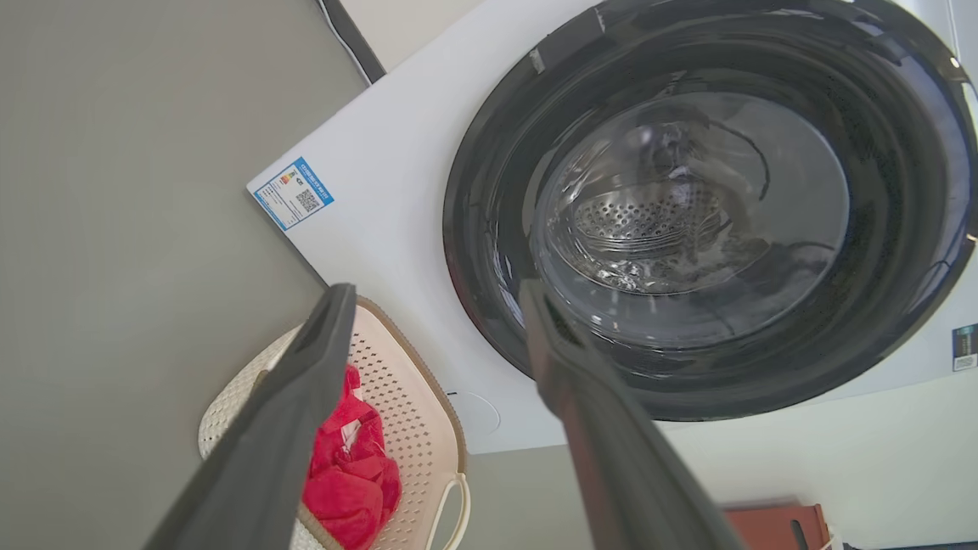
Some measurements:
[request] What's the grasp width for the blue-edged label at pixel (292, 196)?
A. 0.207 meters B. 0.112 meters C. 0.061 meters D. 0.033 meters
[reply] C. 0.061 meters
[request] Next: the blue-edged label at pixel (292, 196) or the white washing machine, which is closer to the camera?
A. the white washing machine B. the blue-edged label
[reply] A. the white washing machine
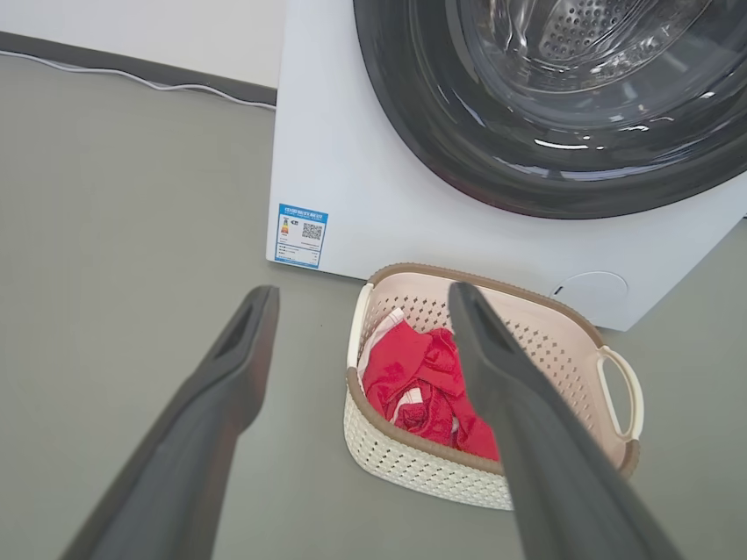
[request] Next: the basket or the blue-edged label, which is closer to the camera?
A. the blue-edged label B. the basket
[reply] B. the basket
